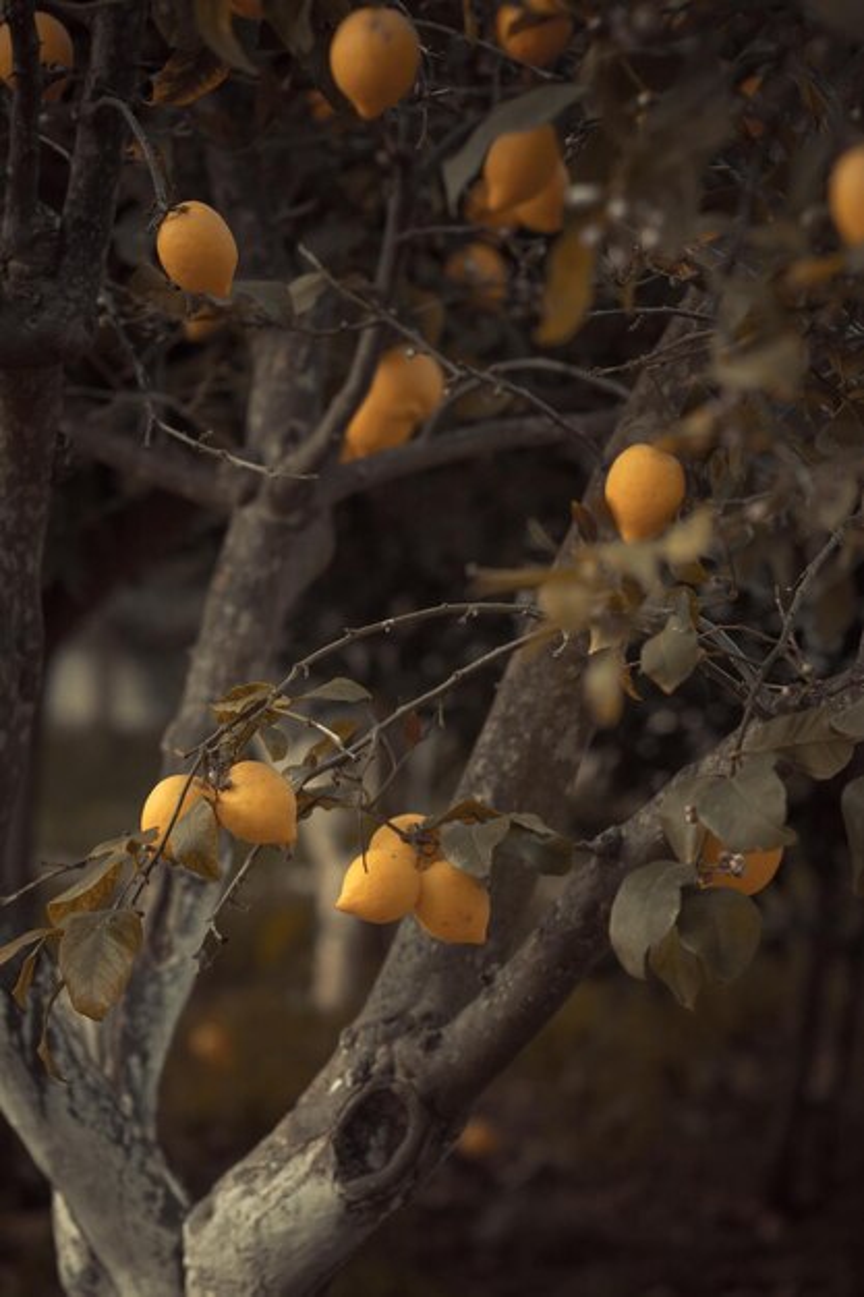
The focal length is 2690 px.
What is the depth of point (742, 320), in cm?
189.6
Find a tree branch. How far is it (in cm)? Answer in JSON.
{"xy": [458, 450], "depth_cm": 301.6}
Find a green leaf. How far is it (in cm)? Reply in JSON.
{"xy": [502, 125], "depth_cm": 189.6}
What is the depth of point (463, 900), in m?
2.20
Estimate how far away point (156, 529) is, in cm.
402.6
